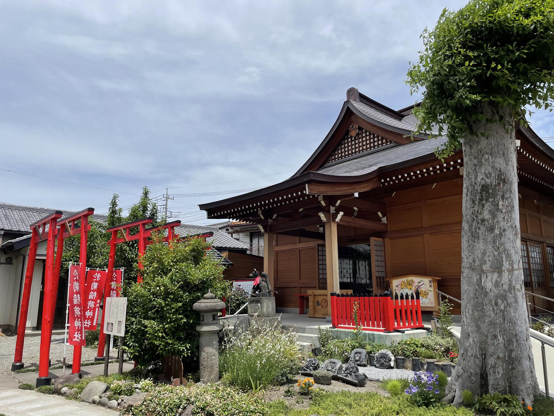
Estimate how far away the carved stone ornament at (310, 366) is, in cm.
630.5
